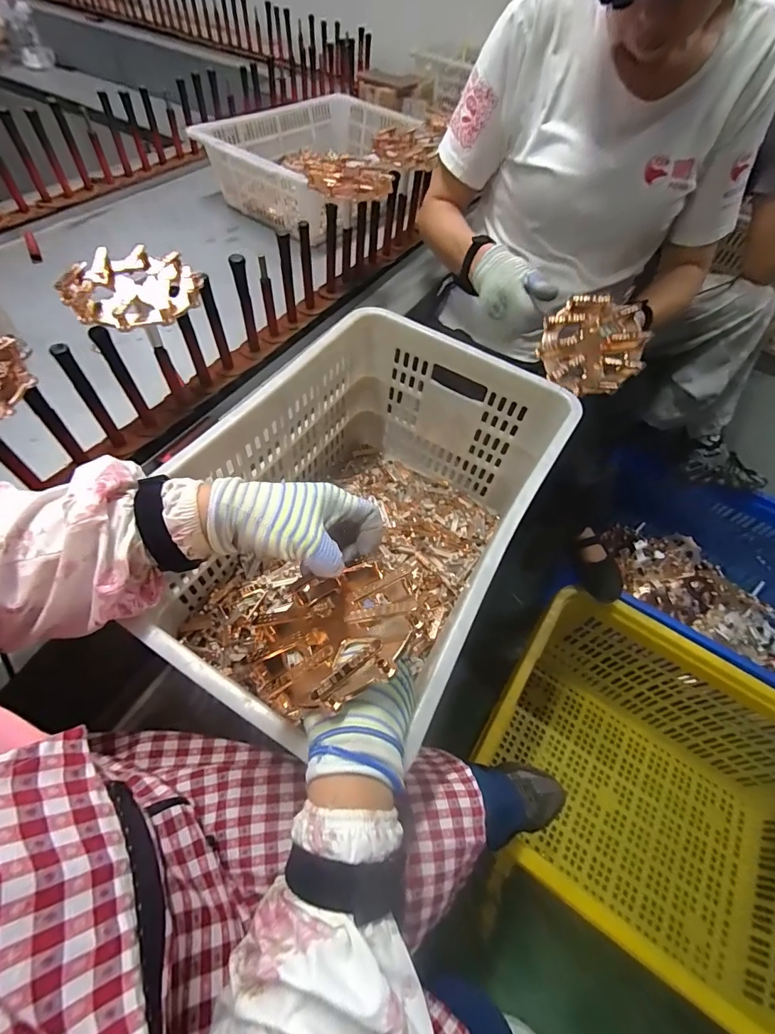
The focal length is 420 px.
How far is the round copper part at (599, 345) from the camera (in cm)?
58.2
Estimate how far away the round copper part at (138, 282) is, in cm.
47.8
